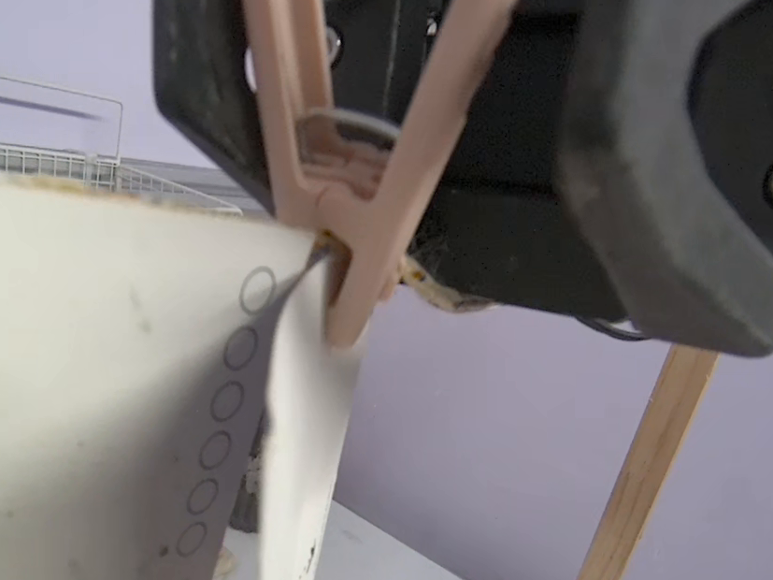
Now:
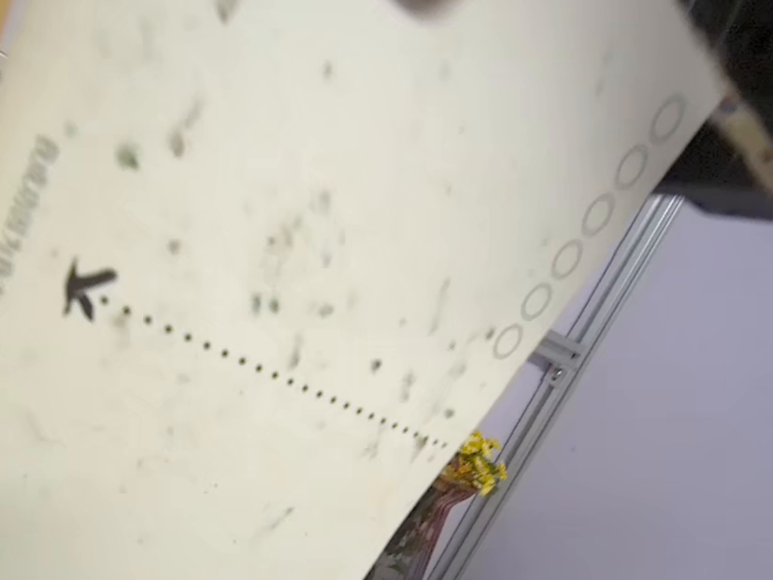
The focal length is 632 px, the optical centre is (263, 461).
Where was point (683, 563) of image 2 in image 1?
[511, 373]
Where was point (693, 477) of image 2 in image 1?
hidden
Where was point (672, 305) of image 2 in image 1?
hidden
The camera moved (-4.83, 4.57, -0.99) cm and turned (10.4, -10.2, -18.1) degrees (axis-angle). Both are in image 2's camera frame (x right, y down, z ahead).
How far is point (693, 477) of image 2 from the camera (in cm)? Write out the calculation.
Match in image 1: hidden, so can't triangulate
Estimated depth: about 74.1 cm
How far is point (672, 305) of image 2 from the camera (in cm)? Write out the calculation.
Match in image 1: hidden, so can't triangulate
Estimated depth: about 77.4 cm
